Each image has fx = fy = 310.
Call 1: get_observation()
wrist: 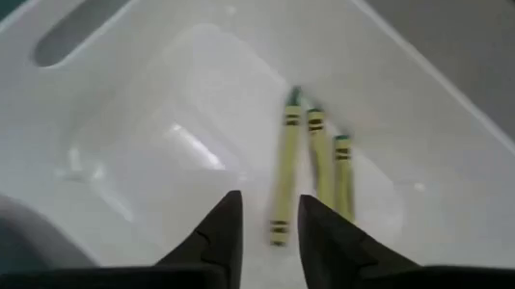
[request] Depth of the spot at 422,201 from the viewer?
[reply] 18.6 centimeters
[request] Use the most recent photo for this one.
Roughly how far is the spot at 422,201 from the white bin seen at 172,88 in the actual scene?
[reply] 16.1 centimeters
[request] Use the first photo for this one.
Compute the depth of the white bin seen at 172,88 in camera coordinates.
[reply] 18.3 centimeters
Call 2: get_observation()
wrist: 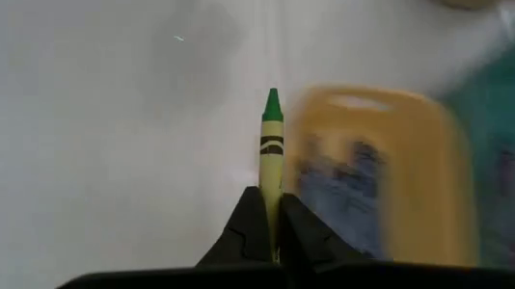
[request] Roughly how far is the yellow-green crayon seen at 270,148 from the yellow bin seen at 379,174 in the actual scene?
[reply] 15.6 centimeters
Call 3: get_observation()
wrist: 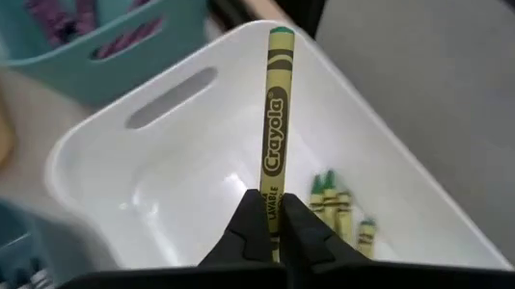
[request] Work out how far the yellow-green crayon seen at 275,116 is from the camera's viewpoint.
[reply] 10.0 centimeters
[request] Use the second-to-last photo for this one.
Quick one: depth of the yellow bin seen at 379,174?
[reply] 23.3 centimeters
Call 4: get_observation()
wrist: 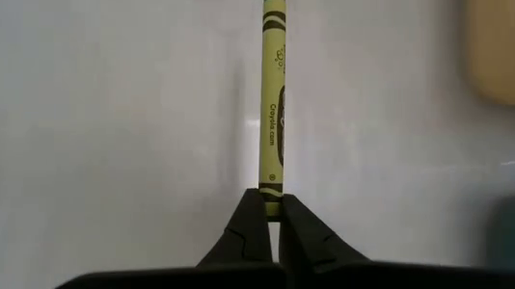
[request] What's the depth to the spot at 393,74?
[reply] 17.3 centimeters
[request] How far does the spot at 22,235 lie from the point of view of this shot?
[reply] 11.9 centimeters
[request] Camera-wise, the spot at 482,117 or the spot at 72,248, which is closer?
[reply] the spot at 72,248
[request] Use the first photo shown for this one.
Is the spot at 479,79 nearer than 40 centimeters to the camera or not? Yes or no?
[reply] yes
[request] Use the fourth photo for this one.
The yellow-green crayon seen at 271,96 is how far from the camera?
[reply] 10.6 centimeters
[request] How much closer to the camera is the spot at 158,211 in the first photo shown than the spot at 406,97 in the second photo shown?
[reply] 3.8 centimeters
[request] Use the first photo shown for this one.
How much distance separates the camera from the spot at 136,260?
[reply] 15.4 centimeters
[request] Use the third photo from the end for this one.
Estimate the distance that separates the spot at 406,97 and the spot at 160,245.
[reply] 19.2 centimeters
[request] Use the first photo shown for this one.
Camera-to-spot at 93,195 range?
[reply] 16.5 centimeters
